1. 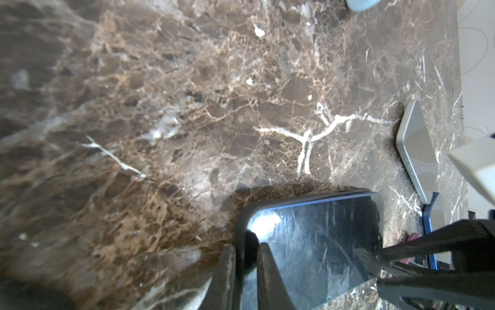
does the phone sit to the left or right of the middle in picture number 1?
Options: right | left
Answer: right
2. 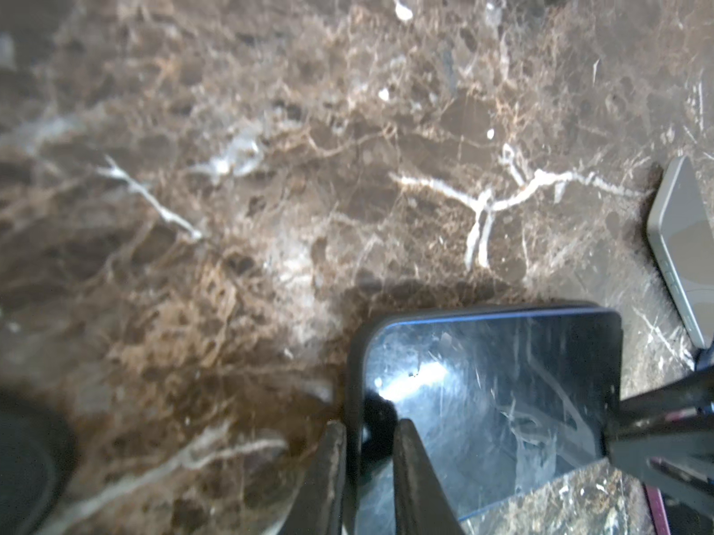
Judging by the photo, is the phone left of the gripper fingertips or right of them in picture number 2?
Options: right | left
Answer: right
